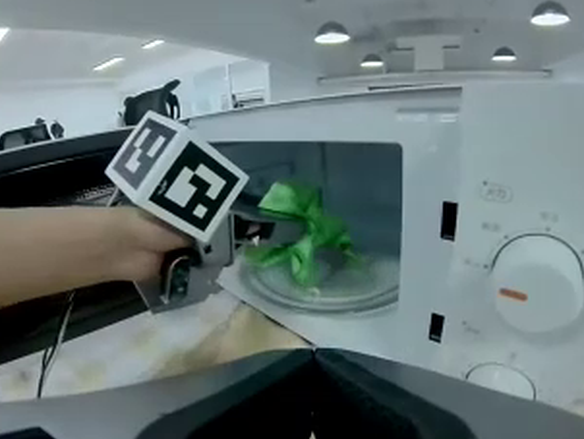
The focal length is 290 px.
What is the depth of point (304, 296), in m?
0.339
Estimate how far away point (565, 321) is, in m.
0.091
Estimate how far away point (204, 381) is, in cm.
7.4
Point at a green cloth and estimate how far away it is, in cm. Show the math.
Pixel: (287, 198)
Edge pixels: (289, 266), (322, 201)
Span in the image = sqrt((322 - 289)^2 + (266 - 201)^2) = 73 px
Actual span: about 9.0 cm
Distance from the camera = focal length * actual span / span in the image = 290 * 9.0 / 73 = 35.8 cm
